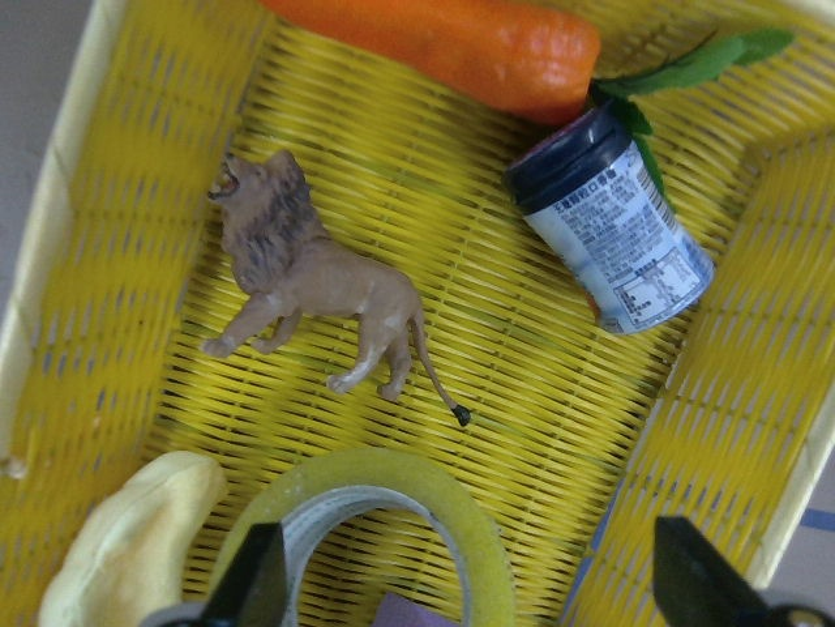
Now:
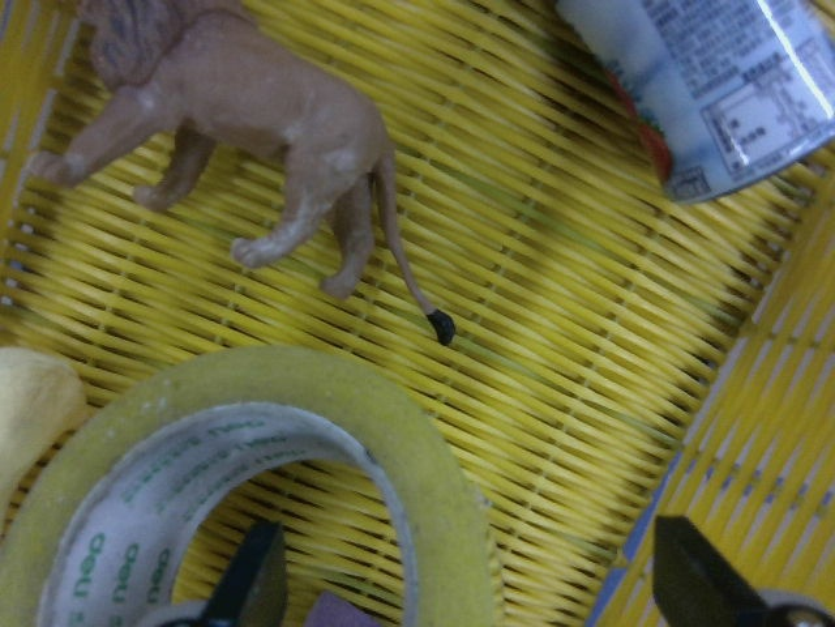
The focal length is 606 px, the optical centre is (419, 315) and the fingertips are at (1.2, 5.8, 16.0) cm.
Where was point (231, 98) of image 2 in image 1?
[325, 294]
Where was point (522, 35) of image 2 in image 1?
[499, 218]
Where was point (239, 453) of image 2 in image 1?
[338, 511]
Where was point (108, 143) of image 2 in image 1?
[249, 328]
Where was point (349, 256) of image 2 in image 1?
[395, 372]
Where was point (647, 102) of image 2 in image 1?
[582, 278]
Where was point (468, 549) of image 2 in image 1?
[496, 567]
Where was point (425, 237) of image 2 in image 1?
[443, 350]
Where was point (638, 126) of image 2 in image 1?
[578, 285]
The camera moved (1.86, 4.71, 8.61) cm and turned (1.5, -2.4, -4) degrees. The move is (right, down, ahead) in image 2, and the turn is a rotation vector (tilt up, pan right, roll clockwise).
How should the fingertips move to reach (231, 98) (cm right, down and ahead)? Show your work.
Same point in image 1: (325, 294)
Lens distortion: small
With the camera's turn undone = (325, 294) rotated by (-1.5, 2.4, 4) degrees = (352, 304)
Shift in y = 304 − 98 = 206 px
Pixels from centre = 304 − 315 = -11 px
Depth = (focal length × move down − pixels from centre × move ahead) / shift = (606 × 4.71 − (-11) × 8.61) / 206 = (2854.26 − (-94.71)) / 206 = 2948.97 / 206 = 14.3 cm
Right of the camera = (x − centre x) × depth / focal length = (231 − 419) × 14.3 / 606 = -4.4 cm
Down from the camera = (y − centre y) × depth / focal length = (98 − 315) × 14.3 / 606 = -5.1 cm
Offset = (right, down, depth) − fingertips = (-4.4, -5.1, 14.3) − (1.2, 5.8, 16.0) = (-5.6, -10.9, -1.7) cm
Between the fingers? no
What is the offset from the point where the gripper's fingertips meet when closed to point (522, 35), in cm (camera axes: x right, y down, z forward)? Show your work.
Same point in image 1: (499, 218)
Lens distortion: small
With the camera's turn undone = (499, 218) rotated by (-1.5, 2.4, 4) degrees = (531, 240)
Shift in y = 240 − 35 = 205 px
Pixels from centre = 240 − 315 = -75 px
Depth = (focal length × move down − pixels from centre × move ahead) / shift = (606 × 4.71 − (-75) × 8.61) / 205 = (2854.26 − (-645.75)) / 205 = 3500.01 / 205 = 17.1 cm
Right of the camera = (x − centre x) × depth / focal length = (522 − 419) × 17.1 / 606 = 2.9 cm
Down from the camera = (y − centre y) × depth / focal length = (35 − 315) × 17.1 / 606 = -7.9 cm
Offset = (right, down, depth) − fingertips = (2.9, -7.9, 17.1) − (1.2, 5.8, 16.0) = (1.7, -13.7, 1.1) cm
Between the fingers? no
